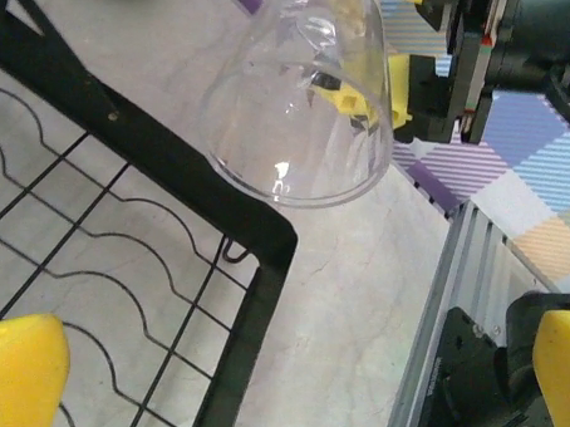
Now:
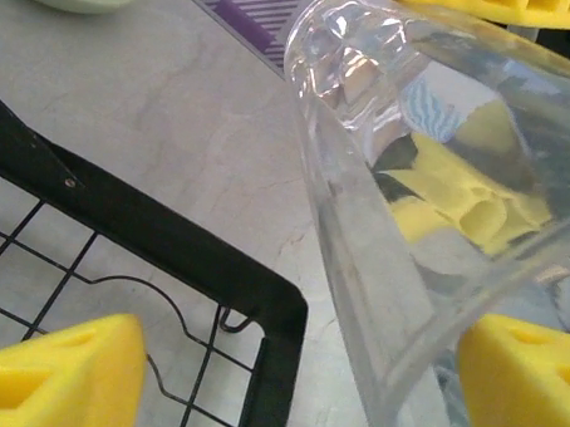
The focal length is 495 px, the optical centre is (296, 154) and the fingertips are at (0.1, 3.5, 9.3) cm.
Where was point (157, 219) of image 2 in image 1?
[179, 156]
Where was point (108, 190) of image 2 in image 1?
[141, 126]
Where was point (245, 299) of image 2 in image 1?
[245, 231]
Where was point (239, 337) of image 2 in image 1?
[237, 267]
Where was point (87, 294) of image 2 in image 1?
[118, 210]
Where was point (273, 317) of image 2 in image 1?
[267, 249]
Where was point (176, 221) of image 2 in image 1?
[195, 158]
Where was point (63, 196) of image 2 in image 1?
[104, 130]
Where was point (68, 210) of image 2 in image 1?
[107, 142]
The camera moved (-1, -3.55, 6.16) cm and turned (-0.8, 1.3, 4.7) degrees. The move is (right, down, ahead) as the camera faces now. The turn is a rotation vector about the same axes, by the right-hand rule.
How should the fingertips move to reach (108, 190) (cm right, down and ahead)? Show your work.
In image 1: (141, 126)
Lens distortion: small
With the camera's turn undone = (141, 126) rotated by (0.8, -1.3, -4.7) degrees = (126, 132)
Parallax in y = 132 - 190 = -58 px
Pixels from centre = 132 - 154 = -22 px
Depth = (focal length * move down - pixels from centre * move ahead) / parallax = (495 * (-3.55) - (-22) * 6.16) / (-58) = (-1757.25 - (-135.52)) / (-58) = -1621.73 / (-58) = 28.0 cm
Right of the camera = (x - centre x) * depth / focal length = (108 - 296) * 28.0 / 495 = -10.6 cm
Down from the camera = (y - centre y) * depth / focal length = (190 - 154) * 28.0 / 495 = 2.0 cm
Offset = (right, down, depth) - fingertips = (-10.6, 2.0, 28.0) - (0.1, 3.5, 9.3) = (-10.7, -1.5, 18.7) cm
If I closed now, would that point be between the fingertips? no
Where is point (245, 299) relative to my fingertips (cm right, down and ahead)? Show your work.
In image 1: (245, 231)
Lens distortion: small
With the camera's turn undone = (245, 231) rotated by (0.8, -1.3, -4.7) degrees = (240, 229)
Parallax in y = 229 - 299 = -70 px
Pixels from centre = 229 - 154 = 75 px
Depth = (focal length * move down - pixels from centre * move ahead) / parallax = (495 * (-3.55) - 75 * 6.16) / (-70) = (-1757.25 - 462) / (-70) = -2219.25 / (-70) = 31.7 cm
Right of the camera = (x - centre x) * depth / focal length = (245 - 296) * 31.7 / 495 = -3.3 cm
Down from the camera = (y - centre y) * depth / focal length = (299 - 154) * 31.7 / 495 = 9.3 cm
Offset = (right, down, depth) - fingertips = (-3.3, 9.3, 31.7) - (0.1, 3.5, 9.3) = (-3.4, 5.8, 22.4) cm
If I closed now, would that point be between the fingertips? no
